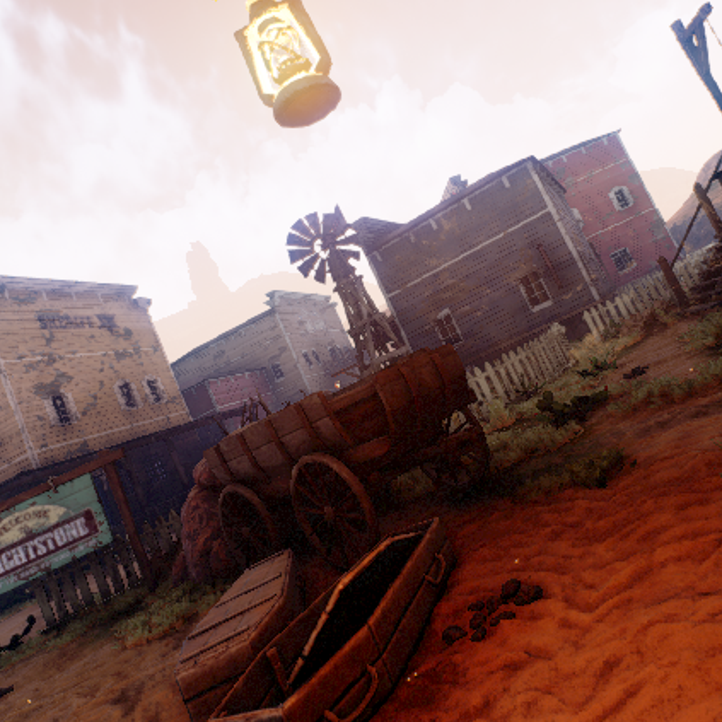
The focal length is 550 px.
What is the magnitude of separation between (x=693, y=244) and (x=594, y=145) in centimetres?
1886

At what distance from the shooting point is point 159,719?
4.02 metres

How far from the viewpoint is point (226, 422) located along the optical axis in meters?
39.0

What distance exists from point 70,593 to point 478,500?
802cm

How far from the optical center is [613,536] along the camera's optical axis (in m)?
3.36

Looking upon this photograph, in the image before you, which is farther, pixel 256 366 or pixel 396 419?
pixel 256 366

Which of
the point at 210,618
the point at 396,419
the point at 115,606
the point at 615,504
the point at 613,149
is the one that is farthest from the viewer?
the point at 613,149

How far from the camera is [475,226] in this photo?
21809 millimetres

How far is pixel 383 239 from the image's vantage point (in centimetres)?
2489

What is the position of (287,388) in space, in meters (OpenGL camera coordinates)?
(-5.99, -2.06, -46.42)

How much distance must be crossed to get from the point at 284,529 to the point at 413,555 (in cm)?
443

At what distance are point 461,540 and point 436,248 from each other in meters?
19.4

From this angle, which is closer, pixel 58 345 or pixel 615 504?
pixel 615 504

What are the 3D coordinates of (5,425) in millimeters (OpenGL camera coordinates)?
(-14431, -2507, -23608)

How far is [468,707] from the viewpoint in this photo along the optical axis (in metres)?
2.48

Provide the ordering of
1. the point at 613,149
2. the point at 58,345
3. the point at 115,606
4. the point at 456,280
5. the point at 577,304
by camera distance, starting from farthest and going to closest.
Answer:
the point at 613,149 > the point at 58,345 > the point at 456,280 > the point at 577,304 > the point at 115,606

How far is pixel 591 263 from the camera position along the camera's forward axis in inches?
965

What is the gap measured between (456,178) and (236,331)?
22.5 m

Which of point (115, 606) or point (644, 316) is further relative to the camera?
point (644, 316)

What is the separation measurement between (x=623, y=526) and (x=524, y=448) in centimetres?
295

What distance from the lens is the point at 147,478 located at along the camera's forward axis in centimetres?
2807

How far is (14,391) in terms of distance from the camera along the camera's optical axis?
2364 centimetres

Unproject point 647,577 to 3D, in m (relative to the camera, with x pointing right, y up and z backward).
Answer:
(1.46, -1.08, -2.78)
